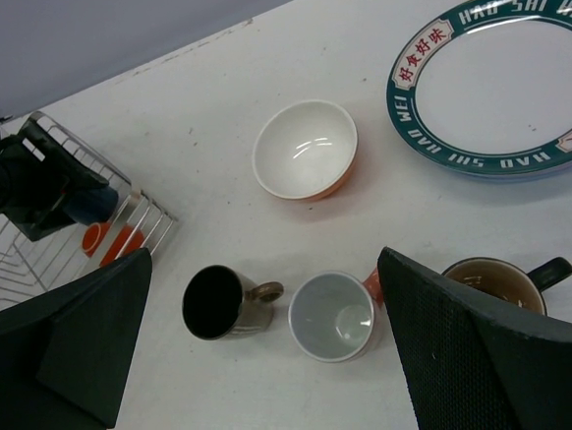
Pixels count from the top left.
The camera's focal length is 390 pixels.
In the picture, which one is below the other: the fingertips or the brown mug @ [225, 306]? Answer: the brown mug @ [225, 306]
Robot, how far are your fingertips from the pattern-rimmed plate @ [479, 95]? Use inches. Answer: 12.5
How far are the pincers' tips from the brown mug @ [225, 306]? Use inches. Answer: 10.8
